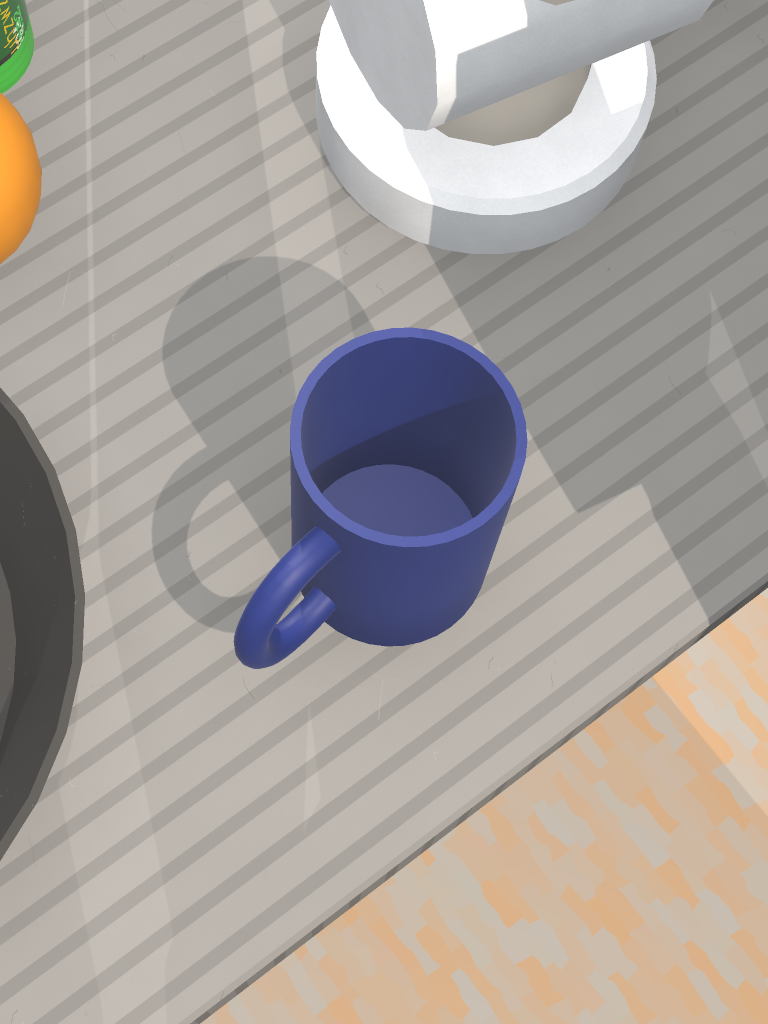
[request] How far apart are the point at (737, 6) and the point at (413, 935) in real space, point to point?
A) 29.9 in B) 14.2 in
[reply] A)
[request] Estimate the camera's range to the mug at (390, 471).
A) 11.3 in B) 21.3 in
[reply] B)
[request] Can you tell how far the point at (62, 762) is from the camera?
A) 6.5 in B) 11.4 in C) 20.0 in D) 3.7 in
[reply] C)
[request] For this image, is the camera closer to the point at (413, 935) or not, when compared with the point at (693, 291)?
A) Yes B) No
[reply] B)
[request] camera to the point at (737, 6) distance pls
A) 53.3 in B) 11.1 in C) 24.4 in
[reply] C)
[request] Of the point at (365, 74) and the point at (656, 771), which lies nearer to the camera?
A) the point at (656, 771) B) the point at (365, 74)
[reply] B)
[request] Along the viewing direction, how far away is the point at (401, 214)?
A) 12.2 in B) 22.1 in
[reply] B)
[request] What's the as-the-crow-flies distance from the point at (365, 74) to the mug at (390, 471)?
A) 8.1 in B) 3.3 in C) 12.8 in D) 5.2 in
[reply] D)
